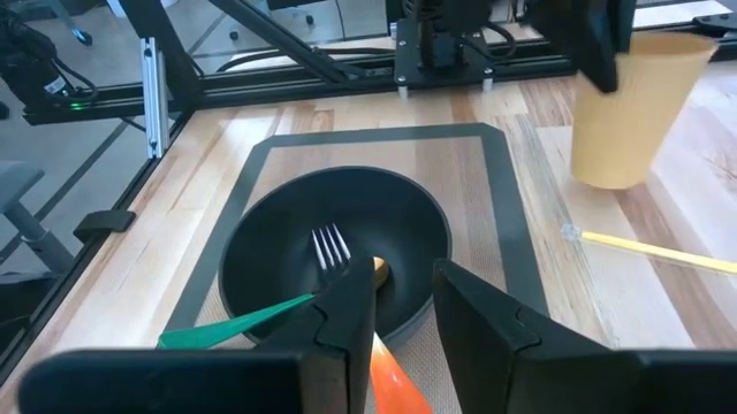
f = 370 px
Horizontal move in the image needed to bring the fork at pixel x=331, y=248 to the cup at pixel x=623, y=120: right.
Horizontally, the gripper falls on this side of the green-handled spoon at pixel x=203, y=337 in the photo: right
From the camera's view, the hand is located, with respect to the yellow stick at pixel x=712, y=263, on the left.
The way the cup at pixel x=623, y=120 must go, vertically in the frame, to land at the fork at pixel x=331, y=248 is down.
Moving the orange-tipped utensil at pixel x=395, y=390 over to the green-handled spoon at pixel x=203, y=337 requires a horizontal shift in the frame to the left.
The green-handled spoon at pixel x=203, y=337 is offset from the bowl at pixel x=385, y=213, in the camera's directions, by 3.9 inches left, 2.5 inches down and 4.1 inches back.
